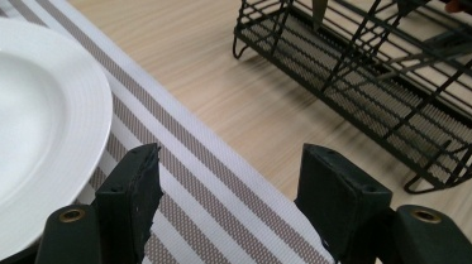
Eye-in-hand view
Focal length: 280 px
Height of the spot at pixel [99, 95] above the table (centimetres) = 3.3
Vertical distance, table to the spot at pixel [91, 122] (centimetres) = 3.2
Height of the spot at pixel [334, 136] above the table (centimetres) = 0.0
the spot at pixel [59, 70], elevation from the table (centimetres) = 2.9
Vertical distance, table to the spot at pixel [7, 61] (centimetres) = 2.3
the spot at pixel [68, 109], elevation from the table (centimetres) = 2.6
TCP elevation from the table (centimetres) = 7.0
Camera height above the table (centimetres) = 16.6
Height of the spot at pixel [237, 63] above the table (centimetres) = 0.0
